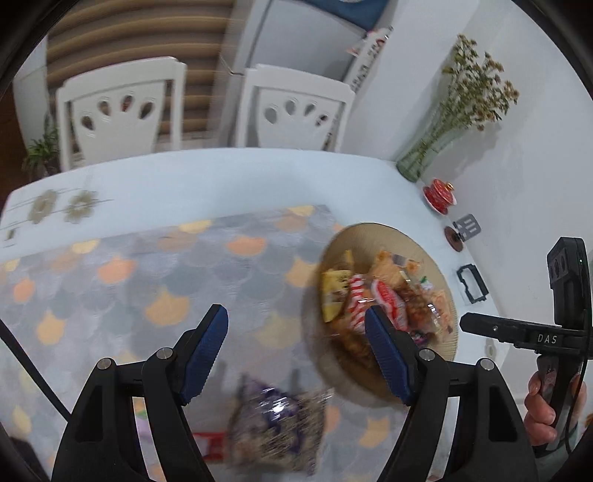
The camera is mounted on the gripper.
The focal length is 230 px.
the table near (208, 178) distance from viewpoint = 0.390 m
more remote of the point at (143, 149) and the patterned mat near (155, 281) = the point at (143, 149)
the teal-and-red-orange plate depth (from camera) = can't see any teal-and-red-orange plate
the purple snack bag depth from viewpoint = 0.171 m
